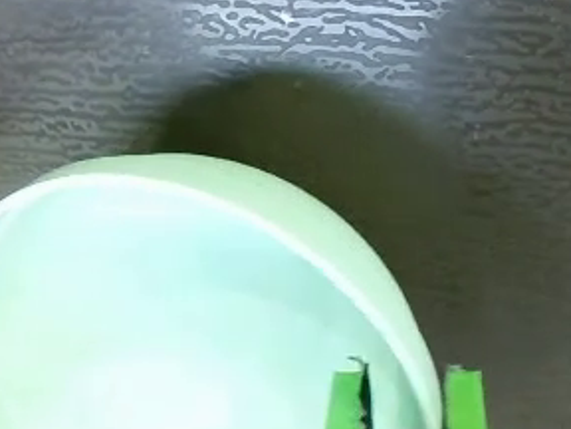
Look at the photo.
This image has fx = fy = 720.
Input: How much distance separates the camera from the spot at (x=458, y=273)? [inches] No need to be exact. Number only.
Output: 7
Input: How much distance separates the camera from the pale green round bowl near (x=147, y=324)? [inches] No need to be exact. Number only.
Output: 7
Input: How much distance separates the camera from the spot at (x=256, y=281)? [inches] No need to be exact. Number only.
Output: 6
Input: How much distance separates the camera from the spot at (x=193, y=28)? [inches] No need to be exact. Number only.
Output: 6
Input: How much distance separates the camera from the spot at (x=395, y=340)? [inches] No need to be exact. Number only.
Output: 5
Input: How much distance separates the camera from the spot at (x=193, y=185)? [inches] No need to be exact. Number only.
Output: 5
